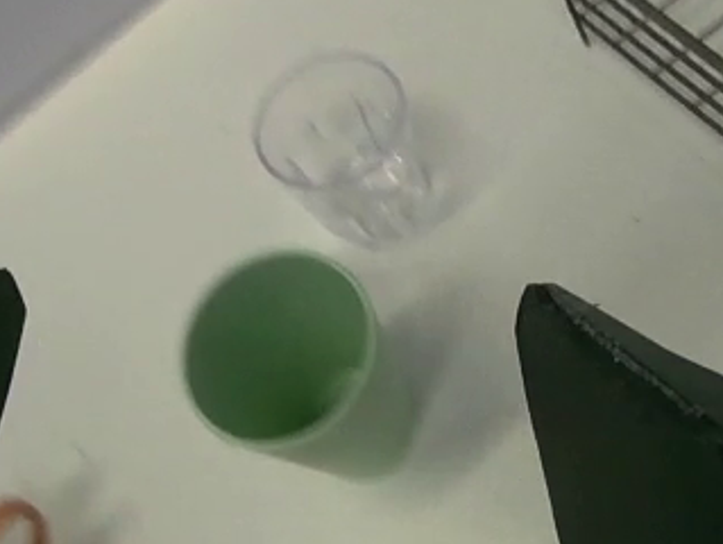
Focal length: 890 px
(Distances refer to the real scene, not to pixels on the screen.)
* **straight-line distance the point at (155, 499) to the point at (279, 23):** 0.330 m
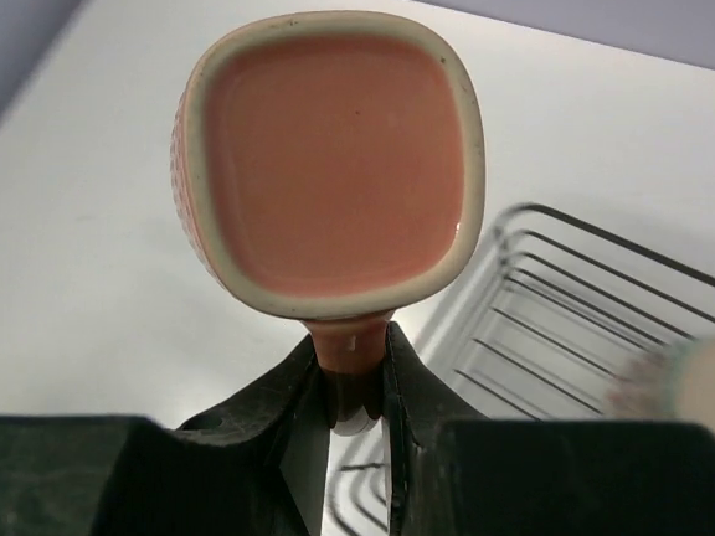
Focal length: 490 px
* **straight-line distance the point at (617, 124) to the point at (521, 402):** 0.274 m
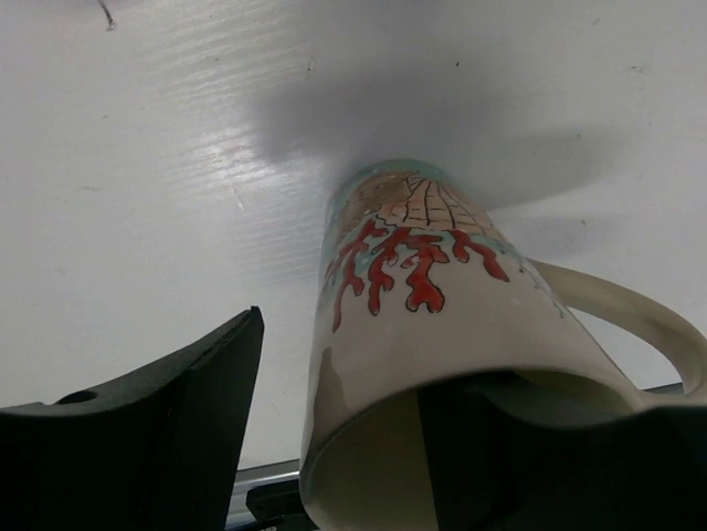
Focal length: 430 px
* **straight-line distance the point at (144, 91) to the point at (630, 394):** 0.199 m
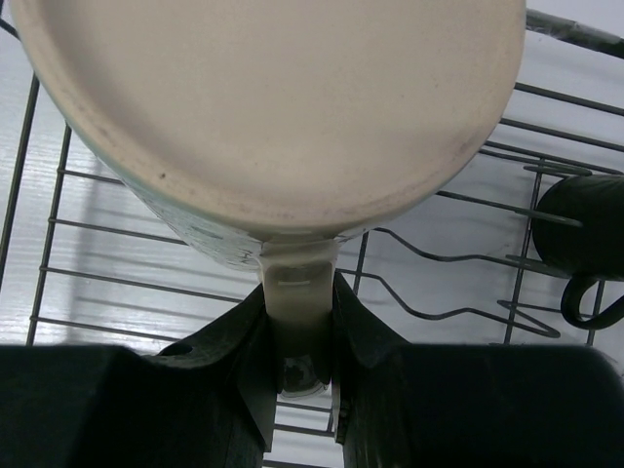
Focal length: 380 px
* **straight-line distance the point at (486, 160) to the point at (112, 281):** 0.263 m
